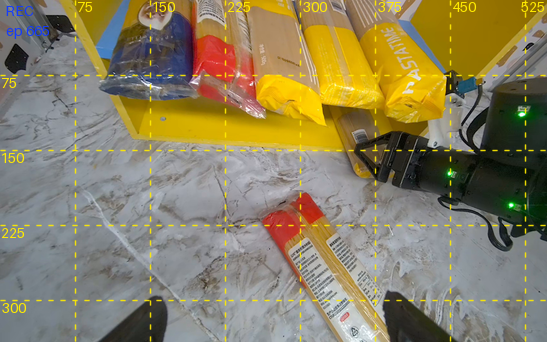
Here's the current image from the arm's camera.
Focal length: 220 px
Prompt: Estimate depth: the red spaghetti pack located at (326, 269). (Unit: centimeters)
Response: 27.1 centimetres

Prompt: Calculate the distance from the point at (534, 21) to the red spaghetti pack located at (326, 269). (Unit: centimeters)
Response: 36.0 centimetres

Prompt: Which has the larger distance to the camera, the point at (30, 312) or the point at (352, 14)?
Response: The point at (352, 14)

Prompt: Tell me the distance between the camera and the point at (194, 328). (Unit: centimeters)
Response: 24.2 centimetres

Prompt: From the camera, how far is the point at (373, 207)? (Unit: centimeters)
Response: 36.7 centimetres

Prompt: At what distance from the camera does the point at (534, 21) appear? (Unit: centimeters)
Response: 25.6 centimetres

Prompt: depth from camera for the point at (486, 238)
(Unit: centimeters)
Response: 36.9 centimetres

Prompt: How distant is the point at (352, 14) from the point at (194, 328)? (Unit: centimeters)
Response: 47.7 centimetres

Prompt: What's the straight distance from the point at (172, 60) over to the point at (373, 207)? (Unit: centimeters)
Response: 34.5 centimetres

